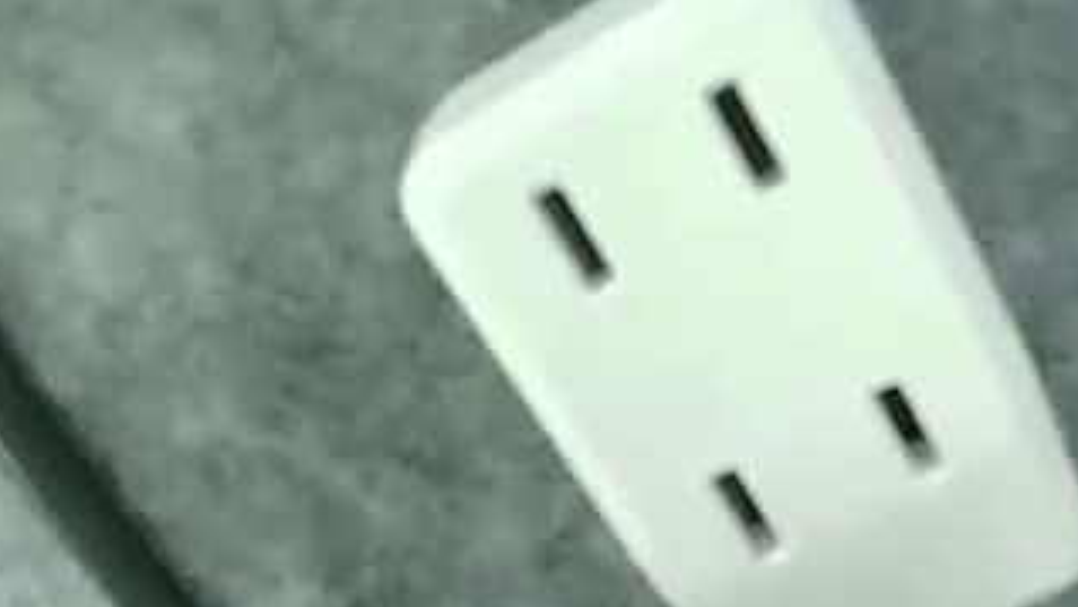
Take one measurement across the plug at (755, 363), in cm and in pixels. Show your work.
True size ≈ 3.0 cm
Opposite edges: (577, 476), (967, 230)
Size in pixels = √((967 − 577)² + (476 − 230)²) = 461 px
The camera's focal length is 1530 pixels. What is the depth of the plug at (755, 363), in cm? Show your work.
Depth = focal length × true size / size in pixels = 1530 × 3.0 / 461 = 10.0 cm
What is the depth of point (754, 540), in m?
0.104
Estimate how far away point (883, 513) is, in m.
0.103
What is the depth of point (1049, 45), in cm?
11.1
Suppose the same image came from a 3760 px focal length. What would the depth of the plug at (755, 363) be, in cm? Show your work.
Depth = focal length × true size / size in pixels = 3760 × 3.0 / 461 = 24.5 cm
